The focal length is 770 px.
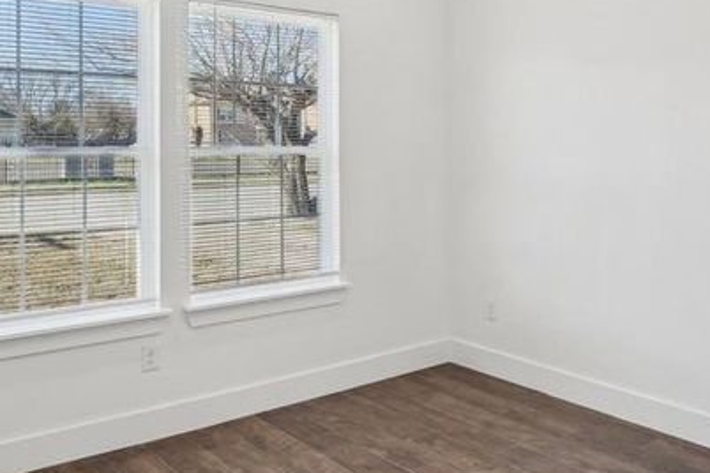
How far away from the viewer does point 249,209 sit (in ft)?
13.5

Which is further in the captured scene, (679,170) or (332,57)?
(332,57)

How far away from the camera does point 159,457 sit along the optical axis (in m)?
3.58

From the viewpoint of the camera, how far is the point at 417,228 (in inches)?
186

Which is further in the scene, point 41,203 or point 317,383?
point 317,383

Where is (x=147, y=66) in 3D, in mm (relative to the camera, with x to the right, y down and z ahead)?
(-985, -822, 3651)

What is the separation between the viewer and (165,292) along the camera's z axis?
3.77m

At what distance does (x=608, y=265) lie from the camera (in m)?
3.97

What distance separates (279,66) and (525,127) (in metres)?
1.44

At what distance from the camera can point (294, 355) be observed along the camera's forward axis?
4.26 m

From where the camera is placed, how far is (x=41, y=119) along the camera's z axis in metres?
3.40

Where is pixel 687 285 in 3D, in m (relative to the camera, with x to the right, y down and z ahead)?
(1.59, 0.22, 3.60)

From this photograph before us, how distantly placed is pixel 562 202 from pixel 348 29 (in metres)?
1.55

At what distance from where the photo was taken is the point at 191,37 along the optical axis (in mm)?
3753

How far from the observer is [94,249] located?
3.61 metres

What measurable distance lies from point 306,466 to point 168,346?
90 cm

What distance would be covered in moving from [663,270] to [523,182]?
98cm

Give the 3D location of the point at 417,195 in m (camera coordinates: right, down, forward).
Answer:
(0.39, -0.27, 4.72)

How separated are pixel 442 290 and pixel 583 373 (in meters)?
1.09

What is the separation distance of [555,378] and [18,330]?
8.85 feet

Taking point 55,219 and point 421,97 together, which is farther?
point 421,97
